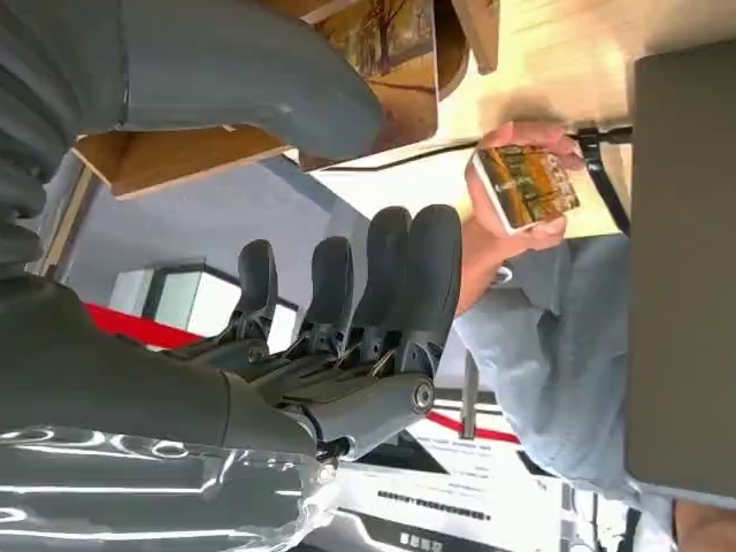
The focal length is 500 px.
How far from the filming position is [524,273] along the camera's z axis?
84.5 cm

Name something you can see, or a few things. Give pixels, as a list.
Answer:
- box (171, 156)
- card (391, 40)

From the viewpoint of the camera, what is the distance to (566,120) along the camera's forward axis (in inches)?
16.48

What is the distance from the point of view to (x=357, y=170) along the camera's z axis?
21.17 inches

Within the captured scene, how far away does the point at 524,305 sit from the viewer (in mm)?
739

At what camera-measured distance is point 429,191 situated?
57.3 cm

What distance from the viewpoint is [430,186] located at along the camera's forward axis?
0.565 meters

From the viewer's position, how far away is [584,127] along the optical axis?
1.392 ft
